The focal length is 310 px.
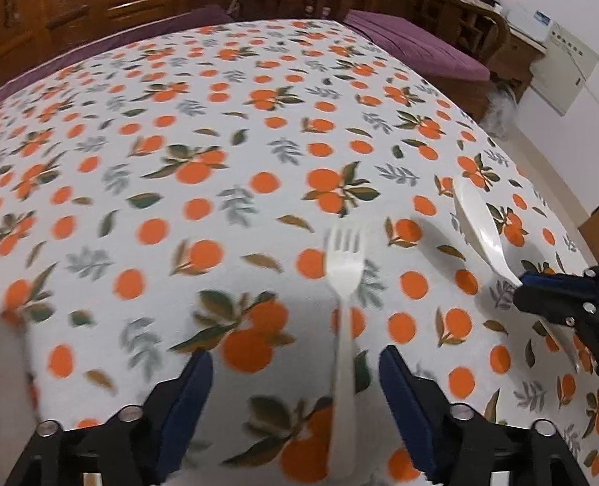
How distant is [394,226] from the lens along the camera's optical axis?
217mm

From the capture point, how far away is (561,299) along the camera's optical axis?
0.391 ft

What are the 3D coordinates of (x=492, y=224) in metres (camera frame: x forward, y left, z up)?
(0.156, -0.113, 0.013)

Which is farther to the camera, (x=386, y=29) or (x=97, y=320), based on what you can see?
(x=386, y=29)

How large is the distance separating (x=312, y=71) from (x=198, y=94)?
0.14 metres

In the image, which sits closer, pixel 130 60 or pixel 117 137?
pixel 117 137

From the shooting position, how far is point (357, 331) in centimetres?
17.0

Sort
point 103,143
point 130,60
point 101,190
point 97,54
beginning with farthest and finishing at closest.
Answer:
point 97,54
point 130,60
point 103,143
point 101,190

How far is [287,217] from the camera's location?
0.21m

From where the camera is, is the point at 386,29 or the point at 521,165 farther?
the point at 521,165

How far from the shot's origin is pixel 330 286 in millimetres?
184

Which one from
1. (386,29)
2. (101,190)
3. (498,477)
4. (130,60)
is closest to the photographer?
(498,477)

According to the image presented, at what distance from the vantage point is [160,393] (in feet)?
0.27

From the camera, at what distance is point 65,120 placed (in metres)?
0.26

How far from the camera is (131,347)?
0.485 ft

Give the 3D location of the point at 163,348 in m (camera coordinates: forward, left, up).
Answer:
(0.151, 0.075, -0.056)

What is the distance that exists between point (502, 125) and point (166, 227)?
1.72m

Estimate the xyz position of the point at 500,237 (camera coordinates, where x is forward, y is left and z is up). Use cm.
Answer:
(23.0, -17.6, 0.9)

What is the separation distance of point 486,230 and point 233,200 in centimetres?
16.5

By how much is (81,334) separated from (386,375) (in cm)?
16.9

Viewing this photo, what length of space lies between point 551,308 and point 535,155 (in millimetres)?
1658

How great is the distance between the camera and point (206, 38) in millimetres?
398

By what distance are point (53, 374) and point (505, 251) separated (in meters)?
0.34
